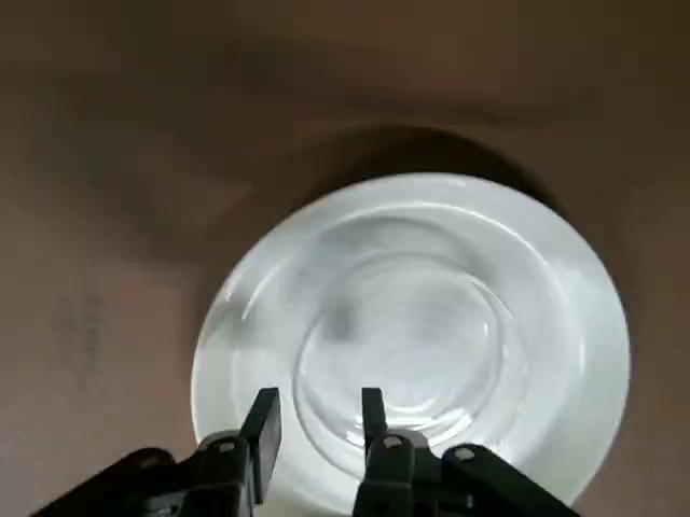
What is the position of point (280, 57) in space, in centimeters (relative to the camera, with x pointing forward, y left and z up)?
(15.9, 2.5, 7.8)

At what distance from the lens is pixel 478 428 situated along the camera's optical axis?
7.84 inches

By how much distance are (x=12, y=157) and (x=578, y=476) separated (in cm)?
27.6

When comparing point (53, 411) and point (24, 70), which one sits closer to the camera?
point (24, 70)

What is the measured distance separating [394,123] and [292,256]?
0.068 meters

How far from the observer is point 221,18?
6.07 inches

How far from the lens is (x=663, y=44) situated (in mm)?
172

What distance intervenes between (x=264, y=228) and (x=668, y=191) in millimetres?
180

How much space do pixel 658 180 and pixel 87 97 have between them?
0.239 metres

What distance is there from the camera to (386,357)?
187 millimetres

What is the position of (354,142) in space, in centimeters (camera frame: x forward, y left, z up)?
(16.8, -0.3, 4.8)

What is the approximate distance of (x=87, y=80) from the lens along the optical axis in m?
0.154

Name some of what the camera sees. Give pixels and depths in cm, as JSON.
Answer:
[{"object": "dish", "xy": [431, 311], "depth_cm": 18.4}]

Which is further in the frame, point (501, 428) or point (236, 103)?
point (501, 428)

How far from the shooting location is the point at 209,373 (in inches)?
6.56

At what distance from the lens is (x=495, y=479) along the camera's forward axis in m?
0.092

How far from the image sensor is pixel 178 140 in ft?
0.531
